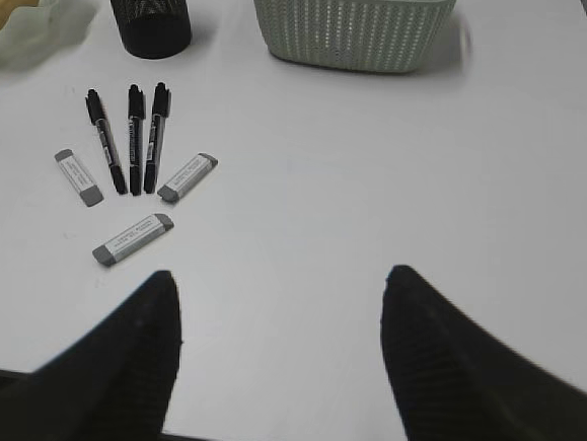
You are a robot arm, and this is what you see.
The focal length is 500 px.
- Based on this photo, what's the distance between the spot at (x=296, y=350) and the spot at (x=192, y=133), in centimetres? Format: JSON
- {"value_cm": 23}
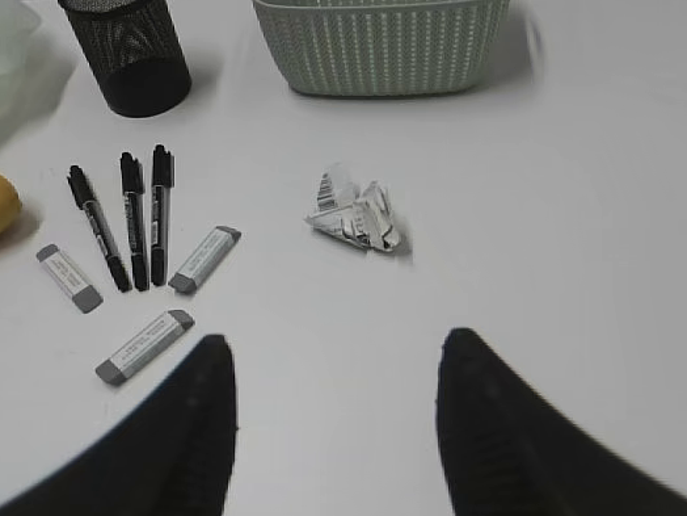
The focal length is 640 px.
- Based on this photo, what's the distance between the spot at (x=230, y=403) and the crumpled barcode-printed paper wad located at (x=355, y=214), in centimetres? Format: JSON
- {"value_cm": 34}
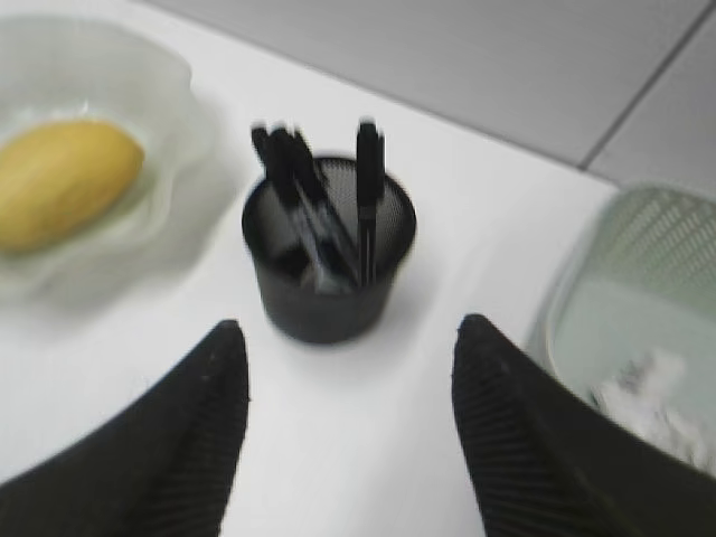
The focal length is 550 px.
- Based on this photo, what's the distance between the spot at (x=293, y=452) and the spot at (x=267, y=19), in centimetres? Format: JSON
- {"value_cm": 32}
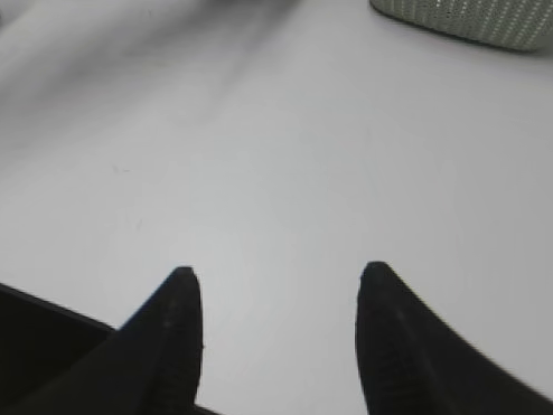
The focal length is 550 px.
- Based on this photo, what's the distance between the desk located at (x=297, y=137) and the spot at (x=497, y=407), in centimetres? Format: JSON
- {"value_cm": 36}
